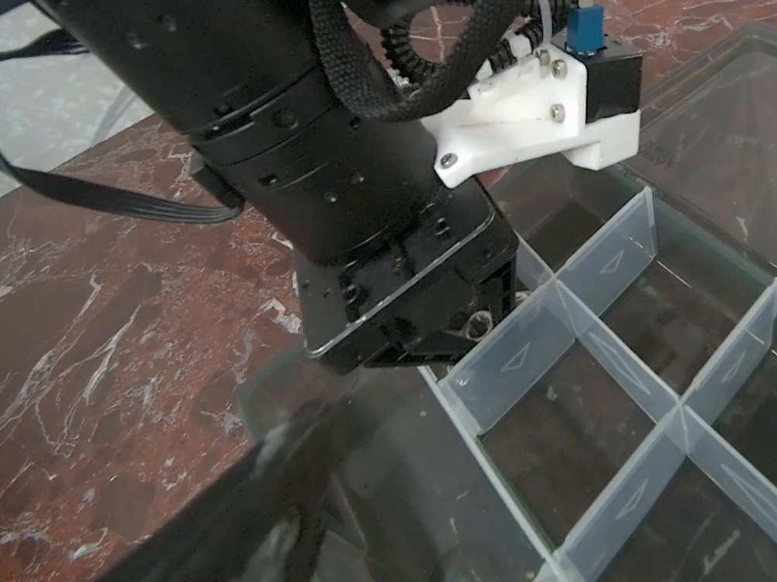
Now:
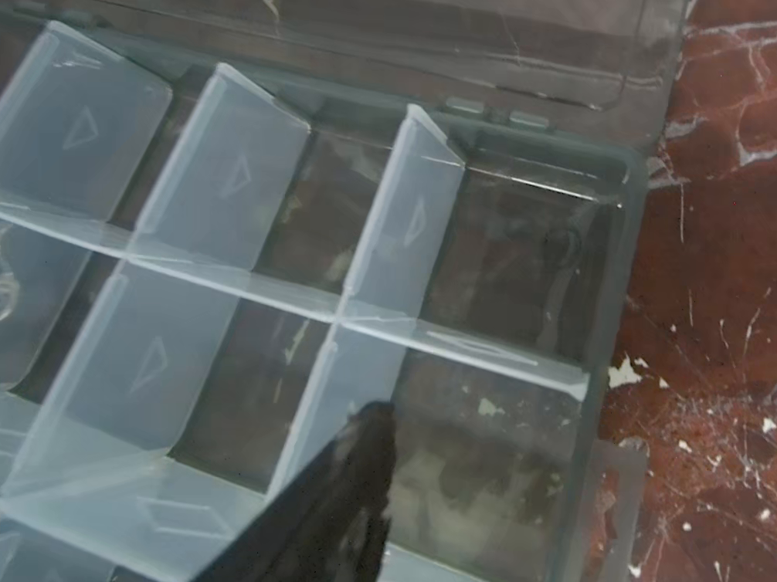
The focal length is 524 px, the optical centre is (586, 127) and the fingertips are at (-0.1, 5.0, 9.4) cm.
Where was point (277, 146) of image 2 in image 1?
[755, 355]
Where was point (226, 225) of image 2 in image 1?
[708, 405]
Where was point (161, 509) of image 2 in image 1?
out of view
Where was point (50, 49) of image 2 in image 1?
[638, 202]
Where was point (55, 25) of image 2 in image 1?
[648, 187]
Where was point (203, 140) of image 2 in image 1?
[745, 334]
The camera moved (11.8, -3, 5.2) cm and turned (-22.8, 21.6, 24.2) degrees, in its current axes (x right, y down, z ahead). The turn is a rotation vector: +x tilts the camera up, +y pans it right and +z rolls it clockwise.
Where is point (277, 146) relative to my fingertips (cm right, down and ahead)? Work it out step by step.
In image 1: (755, 355)
Lens distortion: small
Without the rotation = (755, 355) rotated by (22.8, -21.6, -24.2) degrees = (578, 93)
Parallax in x = 578 - 277 = 301 px
Pixels from centre = 578 - 586 = -8 px
Depth = (focal length * move right - pixels from centre * move ahead) / parallax = (524 * 11.8 - (-8) * 5.2) / 301 = (6183.2 - (-41.6)) / 301 = 6224.8 / 301 = 20.7 cm
Right of the camera = (x - centre x) * depth / focal length = (277 - 586) * 20.7 / 524 = -12.2 cm
Down from the camera = (y - centre y) * depth / focal length = (146 - 127) * 20.7 / 524 = 0.8 cm
Offset = (right, down, depth) - fingertips = (-12.2, 0.8, 20.7) - (-0.1, 5.0, 9.4) = (-12.1, -4.2, 11.3) cm
Between the fingers? no
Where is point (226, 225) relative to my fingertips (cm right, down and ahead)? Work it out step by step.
In image 1: (708, 405)
Lens distortion: small
Without the rotation = (708, 405) rotated by (22.8, -21.6, -24.2) degrees = (557, 148)
Parallax in x = 557 - 226 = 331 px
Pixels from centre = 557 - 586 = -29 px
Depth = (focal length * move right - pixels from centre * move ahead) / parallax = (524 * 11.8 - (-29) * 5.2) / 331 = (6183.2 - (-150.8)) / 331 = 6334 / 331 = 19.1 cm
Right of the camera: about -13.1 cm
Down from the camera: about 3.4 cm
Offset = (right, down, depth) - fingertips = (-13.1, 3.4, 19.1) - (-0.1, 5.0, 9.4) = (-13.0, -1.6, 9.7) cm
Between the fingers? no
